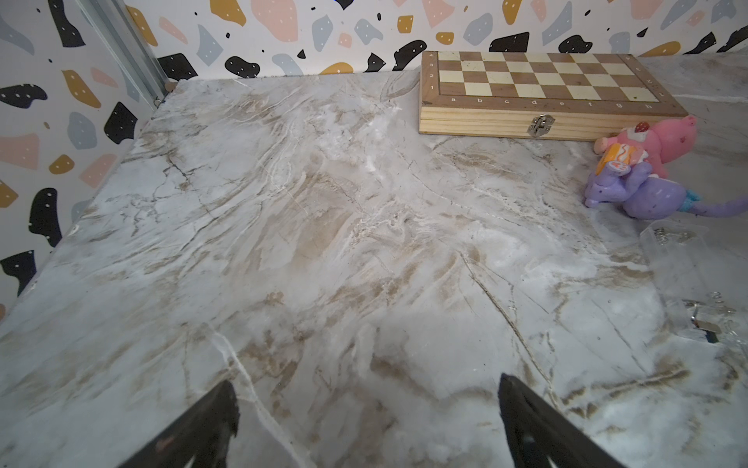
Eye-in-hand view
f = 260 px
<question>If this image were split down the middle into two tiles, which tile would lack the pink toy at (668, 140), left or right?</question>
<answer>left</answer>
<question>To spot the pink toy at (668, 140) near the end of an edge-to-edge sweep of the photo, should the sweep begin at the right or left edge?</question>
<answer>left</answer>
